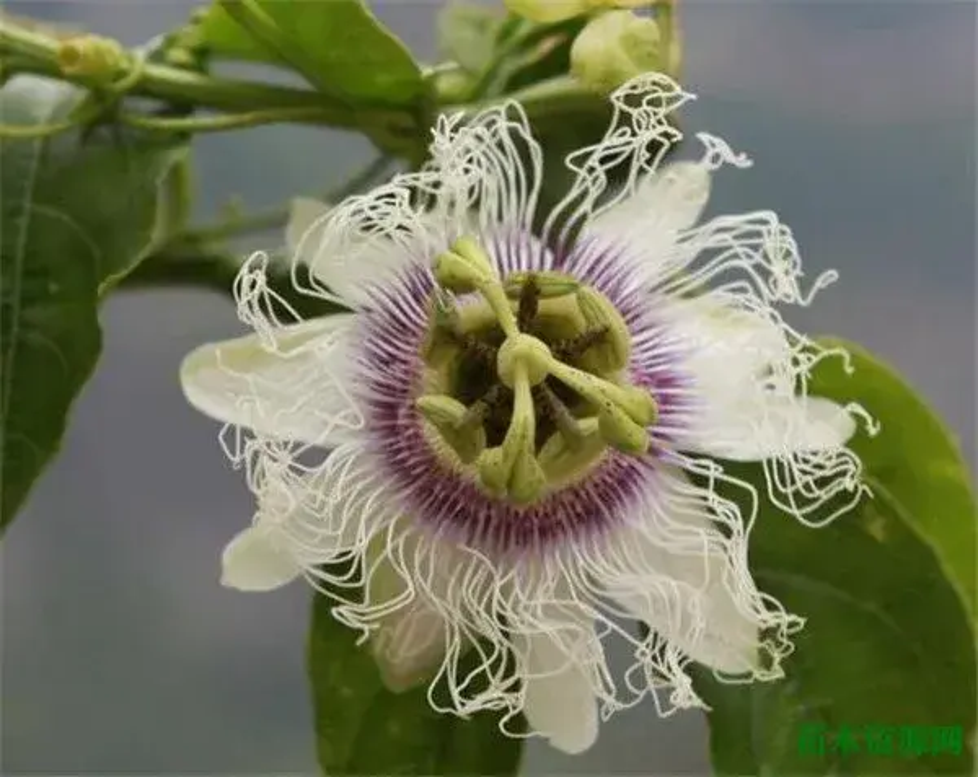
[INFO] required jaw opening for the purple and white striped corona @ x=530, y=422: 2.6 inches
[INFO] the yellowish flower core @ x=527, y=378 camera depth: 8.6 inches
[INFO] width of the yellowish flower core @ x=527, y=378: 0.8 inches
[INFO] the white petal @ x=687, y=588 width estimate: 0.4 inches
